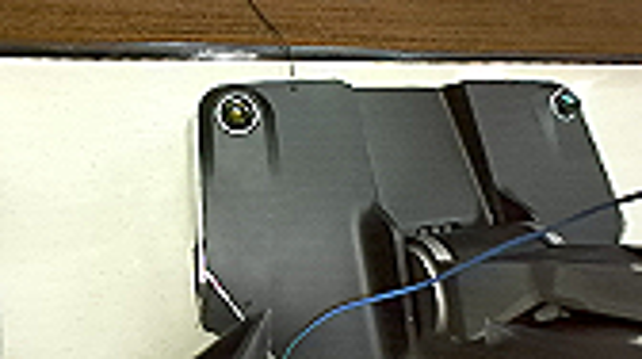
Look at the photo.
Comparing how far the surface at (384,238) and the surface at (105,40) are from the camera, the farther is the surface at (105,40).
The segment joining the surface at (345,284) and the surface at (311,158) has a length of 166 millimetres.
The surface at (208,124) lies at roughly 443 millimetres from the camera.
